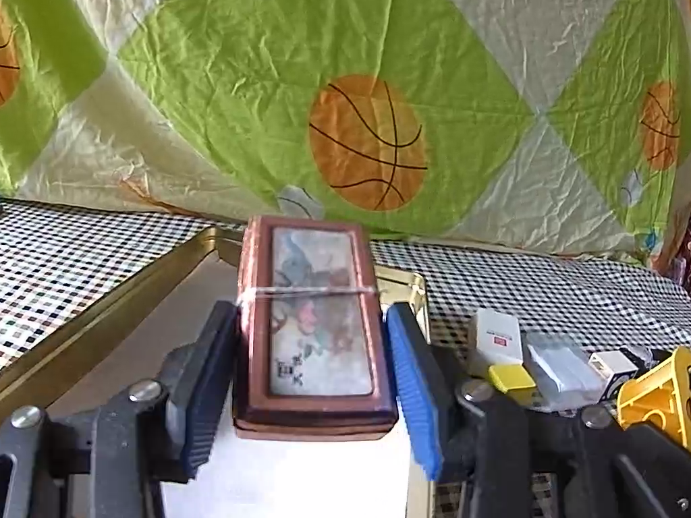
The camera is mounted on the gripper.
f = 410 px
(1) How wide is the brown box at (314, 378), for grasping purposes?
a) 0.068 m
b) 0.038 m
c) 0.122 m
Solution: b
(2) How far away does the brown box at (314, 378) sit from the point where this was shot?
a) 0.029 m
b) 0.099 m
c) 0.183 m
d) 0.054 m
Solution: b
